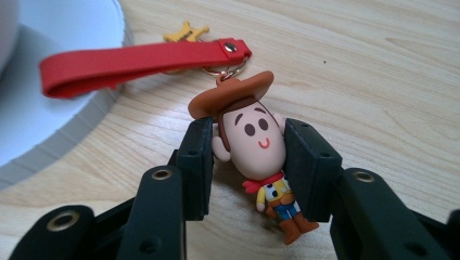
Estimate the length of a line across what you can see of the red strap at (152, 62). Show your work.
Real span: about 10.6 cm
Edges: (41, 79), (248, 49)
Span in the image = sqrt((248 - 41)^2 + (79 - 49)^2) = 209 px
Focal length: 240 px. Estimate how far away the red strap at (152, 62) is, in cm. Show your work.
Distance = focal length * real span / span in the image = 240 * 10.6 / 209 = 12.2 cm
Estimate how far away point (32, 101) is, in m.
0.113
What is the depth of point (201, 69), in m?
0.143
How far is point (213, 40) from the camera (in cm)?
15.4
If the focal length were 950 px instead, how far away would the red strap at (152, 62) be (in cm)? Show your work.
Distance = focal length * real span / span in the image = 950 * 10.6 / 209 = 48.2 cm
